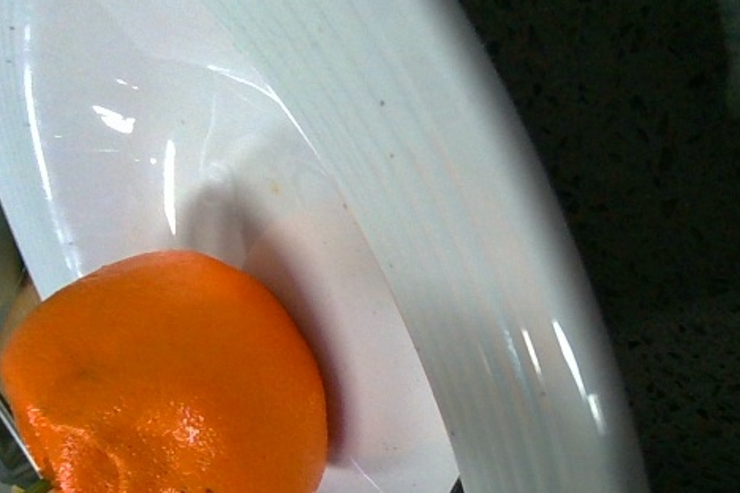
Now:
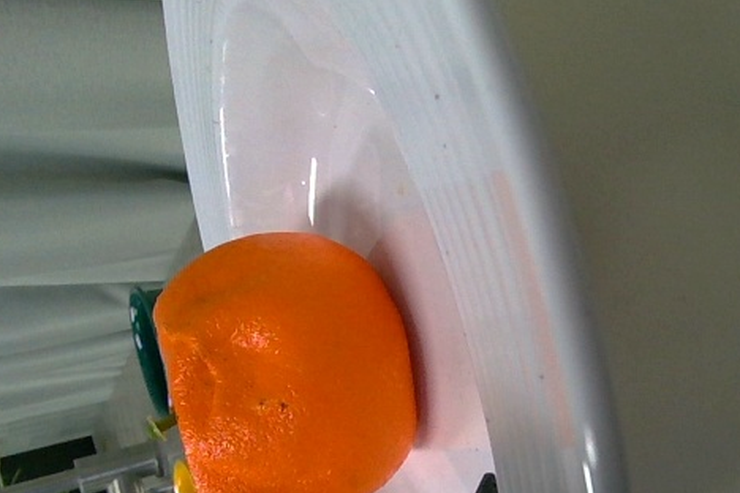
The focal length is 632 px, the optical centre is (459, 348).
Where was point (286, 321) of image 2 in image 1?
moved
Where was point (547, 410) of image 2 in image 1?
moved
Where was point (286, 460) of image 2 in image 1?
moved
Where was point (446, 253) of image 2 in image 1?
moved
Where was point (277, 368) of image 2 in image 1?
moved
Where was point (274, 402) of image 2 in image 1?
moved
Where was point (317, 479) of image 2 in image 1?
moved
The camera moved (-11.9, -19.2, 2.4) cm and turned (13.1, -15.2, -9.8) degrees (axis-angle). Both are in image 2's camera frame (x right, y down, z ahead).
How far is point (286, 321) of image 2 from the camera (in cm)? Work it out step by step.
In image 1: it moved, so can't triangulate
Depth ≈ 14.0 cm
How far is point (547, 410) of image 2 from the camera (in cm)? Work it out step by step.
In image 1: it moved, so can't triangulate
Depth ≈ 6.0 cm
